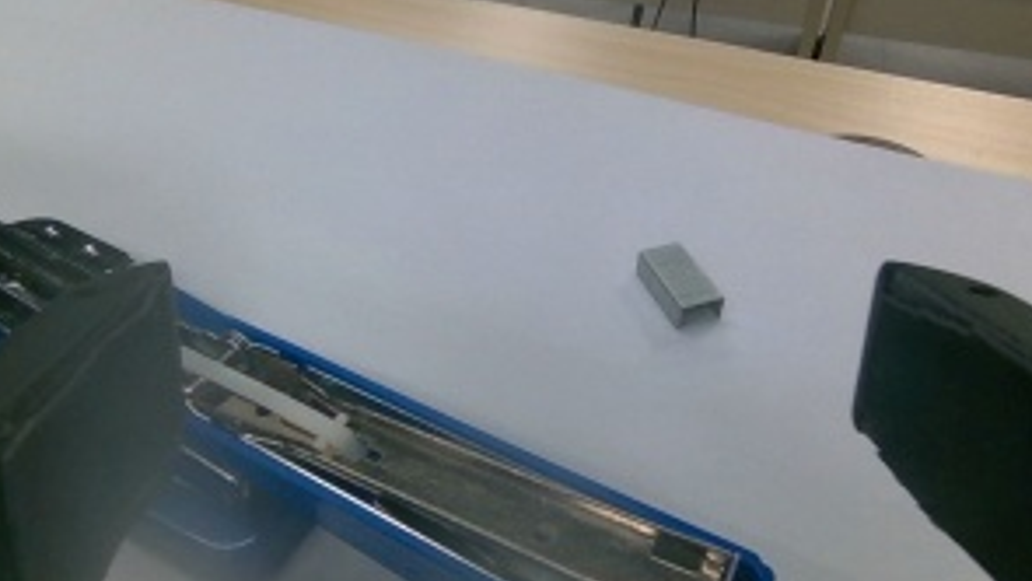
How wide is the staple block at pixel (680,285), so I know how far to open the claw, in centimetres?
About 1.5 centimetres, judging by the image.

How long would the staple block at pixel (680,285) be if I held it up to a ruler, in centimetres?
It comes to about 2.5 centimetres.

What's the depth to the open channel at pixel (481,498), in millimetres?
It's roughly 122 millimetres from the lens.

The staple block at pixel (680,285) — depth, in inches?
7.8 inches from the camera.

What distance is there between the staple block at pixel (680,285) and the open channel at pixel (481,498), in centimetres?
About 9.9 centimetres.

